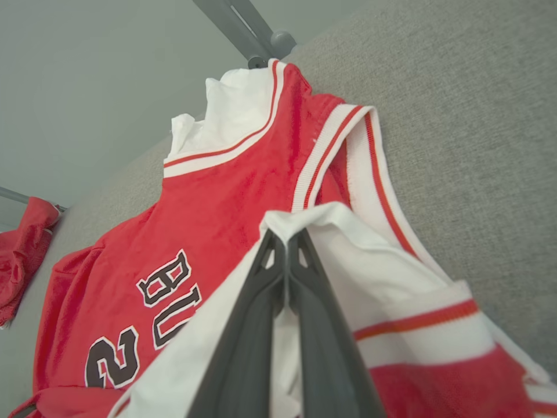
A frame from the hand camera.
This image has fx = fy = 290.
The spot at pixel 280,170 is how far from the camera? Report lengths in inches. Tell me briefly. 7.2 inches or so.
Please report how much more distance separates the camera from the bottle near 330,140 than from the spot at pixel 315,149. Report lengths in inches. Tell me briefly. I don't see the bottle anywhere in the frame.
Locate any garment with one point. 217,215
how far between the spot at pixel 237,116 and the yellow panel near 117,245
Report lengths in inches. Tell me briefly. I can't tell, because I don't see any yellow panel.
